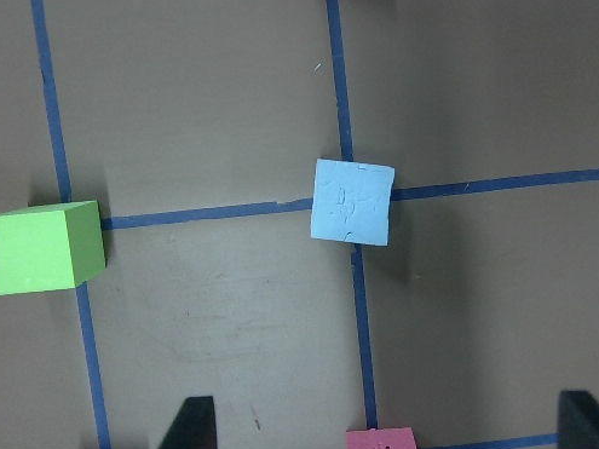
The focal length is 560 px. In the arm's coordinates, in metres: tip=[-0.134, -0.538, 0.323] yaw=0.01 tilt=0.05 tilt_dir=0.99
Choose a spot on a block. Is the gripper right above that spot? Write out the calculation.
Block: at (44, 247)
Going straight down, the gripper lands at: (346, 244)
Offset right in the image ≈ -0.227 m
Offset up in the image ≈ 0.013 m
Image right, in the arm's axes = (cos(yaw), sin(yaw)) = (cos(0.01), sin(0.01)) = (1.000, 0.010)
Image up, in the arm's axes = (-sin(yaw), cos(yaw)) = (-0.010, 1.000)
Move = offset right * image right + offset up * image up = -0.227 * (1.000, 0.010) + 0.013 * (-0.010, 1.000) = (-0.227, 0.011) m
Target = tip + move = (-0.134, -0.538) + (-0.227, 0.011) = (-0.361, -0.527) m
Distance to move = sqrt((-0.227)^2 + 0.011^2) = 0.227 m
Lined up (within 0.02 m)? 0.227 >= 0.02, so no
